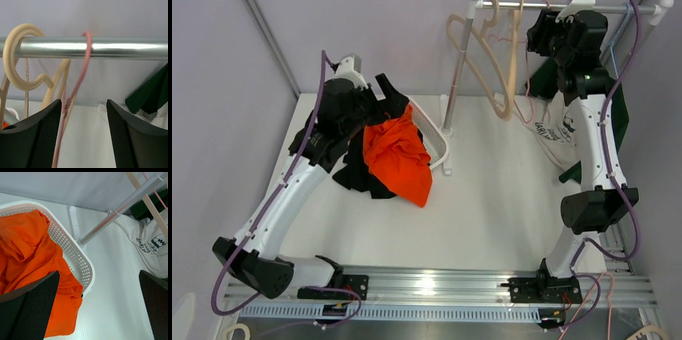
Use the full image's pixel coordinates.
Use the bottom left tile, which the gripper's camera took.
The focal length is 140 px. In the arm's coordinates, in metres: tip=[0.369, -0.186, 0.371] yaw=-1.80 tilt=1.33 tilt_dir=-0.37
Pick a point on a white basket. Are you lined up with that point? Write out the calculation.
White basket: at (78, 254)
Going straight down, the gripper lands at: (46, 302)
Offset right in the image ≈ 0.076 m
Offset up in the image ≈ 0.160 m
Image right, in the arm's axes = (cos(yaw), sin(yaw)) = (cos(-1.80), sin(-1.80)) = (-0.227, -0.974)
Image up, in the arm's axes = (-sin(yaw), cos(yaw)) = (0.974, -0.227)
Move = offset right * image right + offset up * image up = 0.076 * (-0.227, -0.974) + 0.160 * (0.974, -0.227) = (0.139, -0.110) m
Target = tip + move = (0.369, -0.186) + (0.139, -0.110) = (0.508, -0.296) m
Distance to move = sqrt(0.139^2 + (-0.110)^2) = 0.177 m
Lined up (within 0.02 m)? 0.177 >= 0.02, so no
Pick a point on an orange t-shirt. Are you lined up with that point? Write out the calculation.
Orange t-shirt: at (20, 247)
Going straight down, the gripper lands at: (46, 302)
Offset right in the image ≈ -0.096 m
Offset up in the image ≈ 0.107 m
Image right, in the arm's axes = (cos(yaw), sin(yaw)) = (cos(-1.80), sin(-1.80)) = (-0.227, -0.974)
Image up, in the arm's axes = (-sin(yaw), cos(yaw)) = (0.974, -0.227)
Move = offset right * image right + offset up * image up = -0.096 * (-0.227, -0.974) + 0.107 * (0.974, -0.227) = (0.126, 0.069) m
Target = tip + move = (0.369, -0.186) + (0.126, 0.069) = (0.495, -0.117) m
Distance to move = sqrt(0.126^2 + 0.069^2) = 0.144 m
Lined up (within 0.02 m)? 0.144 >= 0.02, so no
